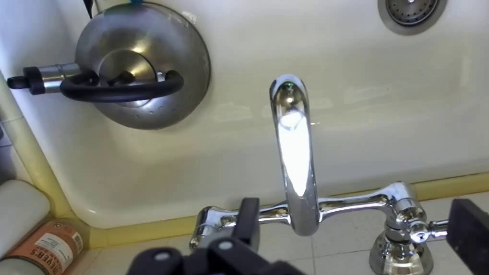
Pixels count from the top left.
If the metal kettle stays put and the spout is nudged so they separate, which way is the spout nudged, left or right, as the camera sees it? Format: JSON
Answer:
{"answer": "right"}
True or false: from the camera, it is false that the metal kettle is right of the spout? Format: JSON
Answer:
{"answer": "true"}
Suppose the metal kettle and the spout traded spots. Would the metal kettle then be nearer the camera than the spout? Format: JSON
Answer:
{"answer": "yes"}
